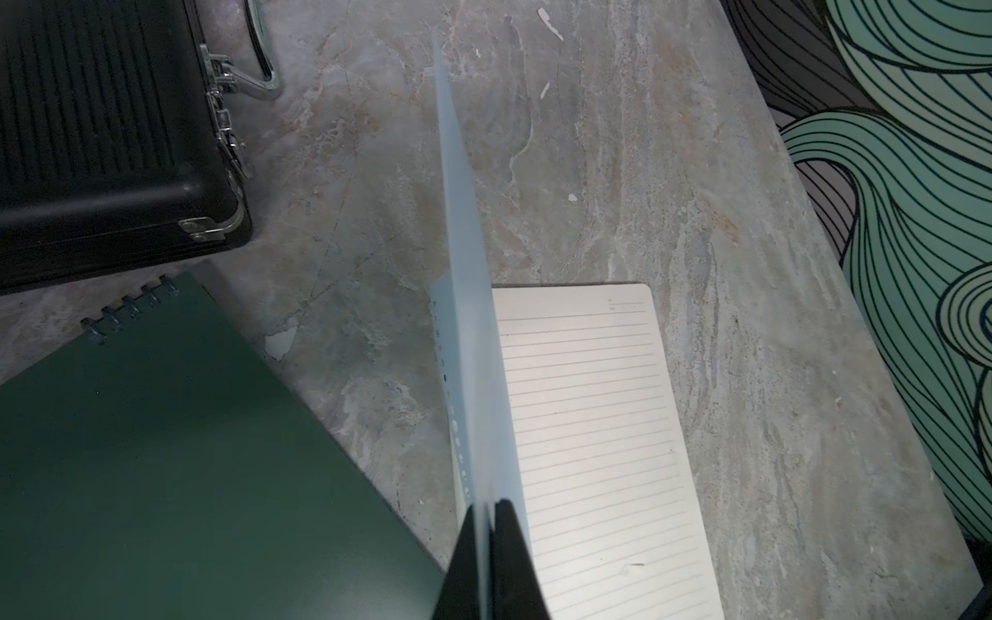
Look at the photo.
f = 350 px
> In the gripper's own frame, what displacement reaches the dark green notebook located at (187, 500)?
Shift 15.6 cm to the left, 7.2 cm down and 5.7 cm forward.
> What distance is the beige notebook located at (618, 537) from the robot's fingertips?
Something like 19.4 cm.
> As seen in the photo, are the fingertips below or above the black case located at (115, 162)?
The fingertips appear below the black case located at (115, 162) in the photo.
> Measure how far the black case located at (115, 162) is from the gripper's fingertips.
The fingertips are 21.1 cm from the black case.
